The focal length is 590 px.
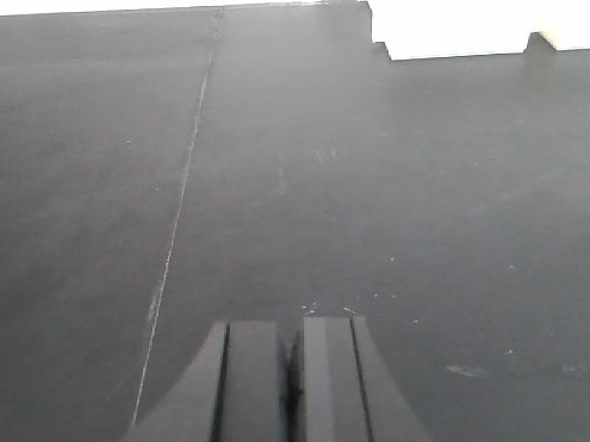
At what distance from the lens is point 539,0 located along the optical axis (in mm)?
532

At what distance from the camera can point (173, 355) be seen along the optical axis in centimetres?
28.8

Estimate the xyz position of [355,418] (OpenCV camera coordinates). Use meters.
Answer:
(0.009, 0.028, 0.085)

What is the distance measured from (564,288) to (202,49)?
1.451ft

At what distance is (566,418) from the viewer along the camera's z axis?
25.3cm

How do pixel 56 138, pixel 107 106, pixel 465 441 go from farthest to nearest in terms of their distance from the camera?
pixel 107 106
pixel 56 138
pixel 465 441

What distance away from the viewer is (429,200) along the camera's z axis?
38.2 cm

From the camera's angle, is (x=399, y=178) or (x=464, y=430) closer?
(x=464, y=430)

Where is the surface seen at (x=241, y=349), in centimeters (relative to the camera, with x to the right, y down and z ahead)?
(-0.9, 2.2, 10.2)

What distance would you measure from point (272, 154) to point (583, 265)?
0.722ft

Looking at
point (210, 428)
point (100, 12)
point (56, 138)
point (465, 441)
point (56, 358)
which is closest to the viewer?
point (210, 428)

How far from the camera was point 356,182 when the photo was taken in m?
0.40

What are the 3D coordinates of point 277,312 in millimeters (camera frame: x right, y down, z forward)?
(-9, 48, 309)

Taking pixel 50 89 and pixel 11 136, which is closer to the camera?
pixel 11 136

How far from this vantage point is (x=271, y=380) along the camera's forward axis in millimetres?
95

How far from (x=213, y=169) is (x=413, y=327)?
0.643 feet

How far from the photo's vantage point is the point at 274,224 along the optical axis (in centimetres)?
37.0

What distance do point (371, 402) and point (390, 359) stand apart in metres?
0.20

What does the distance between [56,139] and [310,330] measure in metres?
0.42

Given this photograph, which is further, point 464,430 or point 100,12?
point 100,12

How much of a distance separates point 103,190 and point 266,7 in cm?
39.8

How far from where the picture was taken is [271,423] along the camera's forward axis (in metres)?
0.09

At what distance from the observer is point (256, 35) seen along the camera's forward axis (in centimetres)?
64.2
